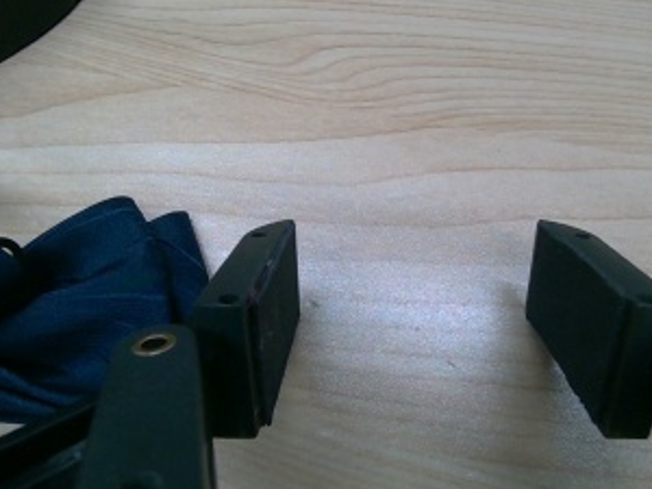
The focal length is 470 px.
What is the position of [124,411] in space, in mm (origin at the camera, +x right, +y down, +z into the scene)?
(-22, 18, 54)

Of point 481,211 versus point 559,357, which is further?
point 481,211

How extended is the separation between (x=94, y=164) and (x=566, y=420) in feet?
0.443

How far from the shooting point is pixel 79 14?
0.562 feet

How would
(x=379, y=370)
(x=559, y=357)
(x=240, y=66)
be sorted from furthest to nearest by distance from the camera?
(x=240, y=66)
(x=379, y=370)
(x=559, y=357)

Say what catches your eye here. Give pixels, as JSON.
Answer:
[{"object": "bow tie", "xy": [55, 307]}]

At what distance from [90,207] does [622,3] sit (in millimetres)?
182

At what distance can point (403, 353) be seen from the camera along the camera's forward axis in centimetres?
10.4

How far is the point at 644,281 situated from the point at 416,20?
0.123 meters

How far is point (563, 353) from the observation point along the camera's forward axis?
0.257ft

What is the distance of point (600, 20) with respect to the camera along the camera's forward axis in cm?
15.1

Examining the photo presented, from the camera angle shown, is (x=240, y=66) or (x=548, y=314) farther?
(x=240, y=66)

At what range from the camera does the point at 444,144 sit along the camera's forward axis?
0.428ft

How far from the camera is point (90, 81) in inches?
6.07

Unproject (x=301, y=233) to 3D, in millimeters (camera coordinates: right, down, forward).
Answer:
(-6, -3, 120)

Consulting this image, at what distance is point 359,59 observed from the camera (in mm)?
149

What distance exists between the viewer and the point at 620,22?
0.150 meters

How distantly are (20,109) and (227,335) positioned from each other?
0.124 metres
